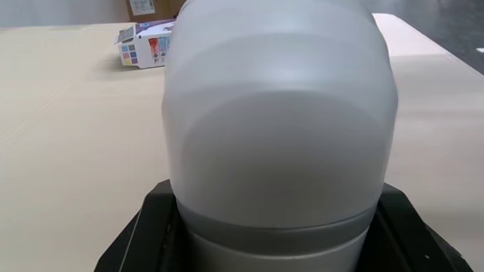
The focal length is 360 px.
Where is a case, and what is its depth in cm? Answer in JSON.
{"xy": [280, 128], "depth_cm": 5.7}
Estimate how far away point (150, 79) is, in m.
0.356
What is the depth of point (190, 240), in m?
0.073
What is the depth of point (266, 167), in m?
0.059
